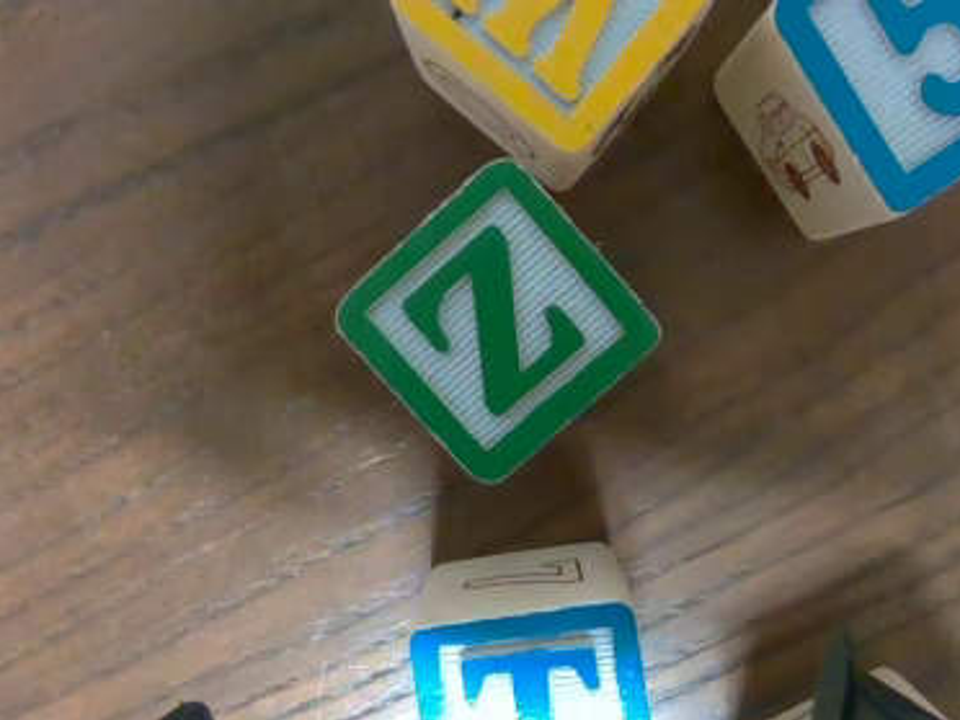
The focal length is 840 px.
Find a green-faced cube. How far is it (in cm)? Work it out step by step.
Position in the image: (494, 318)
Edge pixels: (415, 232), (579, 414)
Span in pixels = √((579 - 415)² + (414 - 232)²) = 245 px
Actual span ≈ 3.0 cm
Depth = focal length · actual span / span in pixels = 840 · 3.0 / 245 = 10.3 cm
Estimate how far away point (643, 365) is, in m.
0.134
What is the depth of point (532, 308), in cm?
10.2
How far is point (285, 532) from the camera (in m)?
0.139
